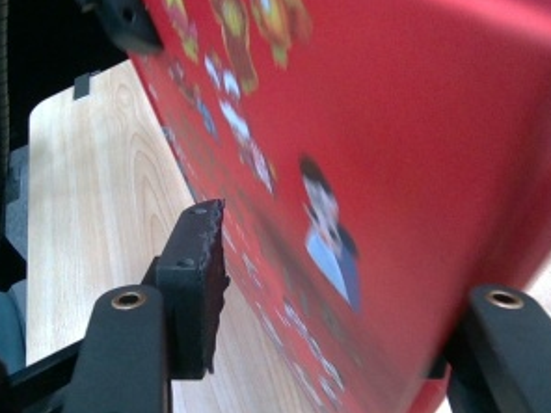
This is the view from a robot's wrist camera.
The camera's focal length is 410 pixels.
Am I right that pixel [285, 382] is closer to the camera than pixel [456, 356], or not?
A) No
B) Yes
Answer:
A
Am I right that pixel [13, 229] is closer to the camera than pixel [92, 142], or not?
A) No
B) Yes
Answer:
A
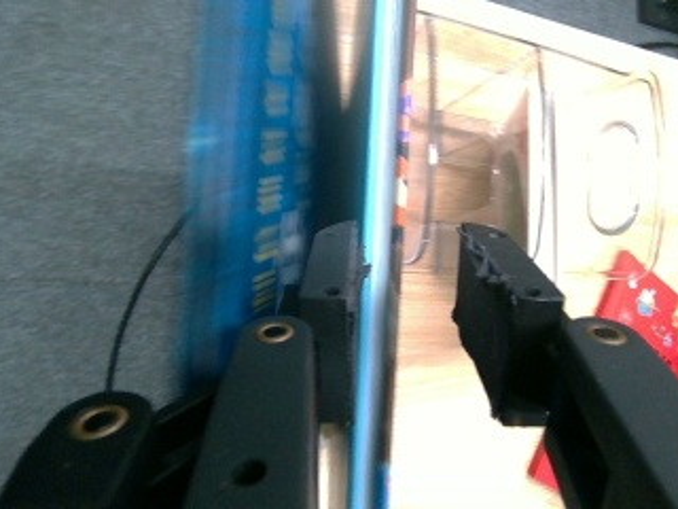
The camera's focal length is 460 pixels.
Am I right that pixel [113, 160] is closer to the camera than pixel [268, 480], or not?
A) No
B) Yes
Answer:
A
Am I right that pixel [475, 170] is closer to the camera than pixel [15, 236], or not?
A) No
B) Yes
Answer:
B
